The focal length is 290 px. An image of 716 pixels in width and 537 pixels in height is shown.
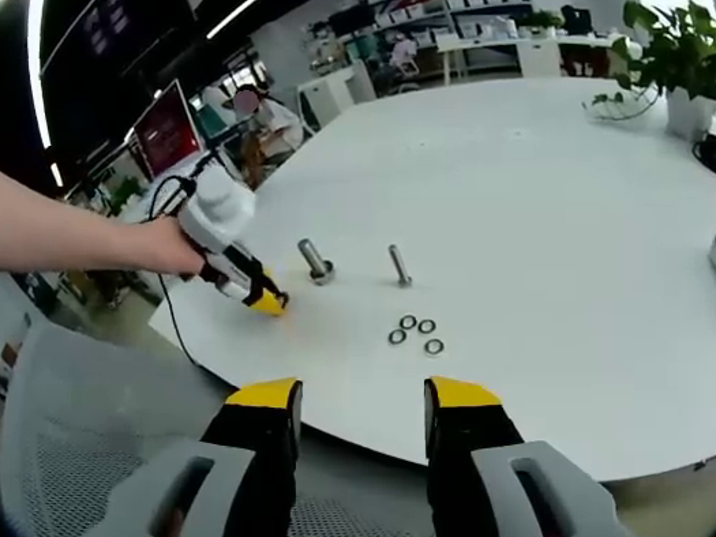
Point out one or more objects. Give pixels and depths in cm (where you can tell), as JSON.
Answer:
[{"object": "thick stud", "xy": [314, 262], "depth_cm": 38.3}, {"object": "potted plant", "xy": [679, 57]}, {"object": "thinner stud", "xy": [398, 265], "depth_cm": 32.5}, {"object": "mesh chair", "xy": [97, 473]}]

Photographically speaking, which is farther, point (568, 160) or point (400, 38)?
point (400, 38)

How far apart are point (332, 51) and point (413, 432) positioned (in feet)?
17.648

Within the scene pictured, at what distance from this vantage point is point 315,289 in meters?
0.405

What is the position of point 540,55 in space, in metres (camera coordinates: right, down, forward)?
(1.767, -1.992, 1.754)

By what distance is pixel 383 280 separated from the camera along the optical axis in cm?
36.9

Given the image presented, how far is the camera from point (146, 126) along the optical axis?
697 mm

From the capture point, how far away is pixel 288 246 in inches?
20.28

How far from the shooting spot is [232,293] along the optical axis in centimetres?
31.8

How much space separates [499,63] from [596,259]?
5.347 metres

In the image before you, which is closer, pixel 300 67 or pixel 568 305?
pixel 568 305

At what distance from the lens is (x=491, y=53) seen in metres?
3.572

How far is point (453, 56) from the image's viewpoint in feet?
12.434

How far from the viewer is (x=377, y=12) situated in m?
3.897

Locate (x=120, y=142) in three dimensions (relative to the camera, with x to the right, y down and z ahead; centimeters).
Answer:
(-434.6, -225.0, 355.8)

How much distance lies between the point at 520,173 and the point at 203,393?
0.601 m

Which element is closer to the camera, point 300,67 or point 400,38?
point 400,38

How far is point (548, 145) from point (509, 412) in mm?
499
